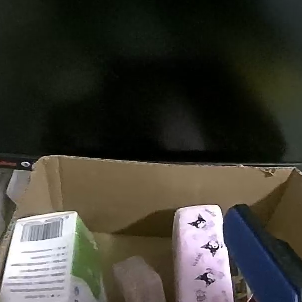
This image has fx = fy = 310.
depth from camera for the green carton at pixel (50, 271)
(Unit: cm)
15.6

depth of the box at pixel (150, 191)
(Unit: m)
0.268

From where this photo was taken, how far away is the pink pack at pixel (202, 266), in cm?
21.6

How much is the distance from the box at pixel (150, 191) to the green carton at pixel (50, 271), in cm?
12.8

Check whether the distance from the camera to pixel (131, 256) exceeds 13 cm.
Yes

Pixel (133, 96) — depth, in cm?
21.6

